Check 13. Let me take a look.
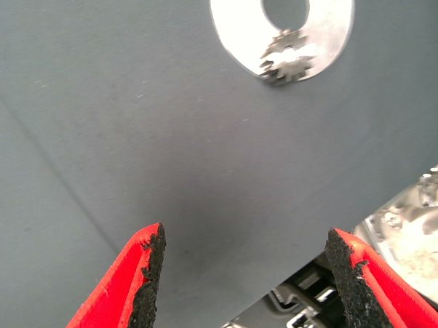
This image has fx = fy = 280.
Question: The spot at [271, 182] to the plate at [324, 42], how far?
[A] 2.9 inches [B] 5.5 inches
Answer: [B] 5.5 inches

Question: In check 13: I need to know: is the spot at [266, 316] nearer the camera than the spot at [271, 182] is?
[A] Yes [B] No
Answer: [B] No

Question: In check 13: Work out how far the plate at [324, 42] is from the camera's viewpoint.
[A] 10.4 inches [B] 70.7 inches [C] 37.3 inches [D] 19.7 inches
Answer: [A] 10.4 inches

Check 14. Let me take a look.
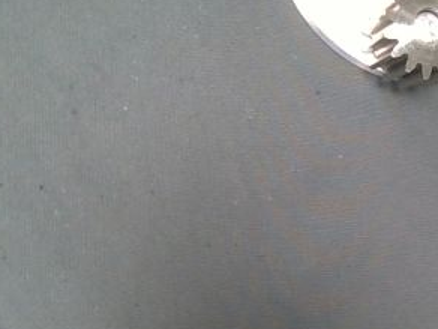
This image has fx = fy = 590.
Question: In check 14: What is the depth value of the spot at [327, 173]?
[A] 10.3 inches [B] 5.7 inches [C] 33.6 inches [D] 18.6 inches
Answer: [A] 10.3 inches

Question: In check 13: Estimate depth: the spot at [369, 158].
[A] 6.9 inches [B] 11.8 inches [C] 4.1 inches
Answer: [B] 11.8 inches

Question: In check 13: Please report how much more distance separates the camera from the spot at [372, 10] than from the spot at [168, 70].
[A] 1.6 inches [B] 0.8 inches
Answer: [A] 1.6 inches

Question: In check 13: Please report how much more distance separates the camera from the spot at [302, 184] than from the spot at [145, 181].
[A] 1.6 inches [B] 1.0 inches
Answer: [A] 1.6 inches

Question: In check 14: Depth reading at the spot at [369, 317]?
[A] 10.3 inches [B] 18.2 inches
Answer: [A] 10.3 inches

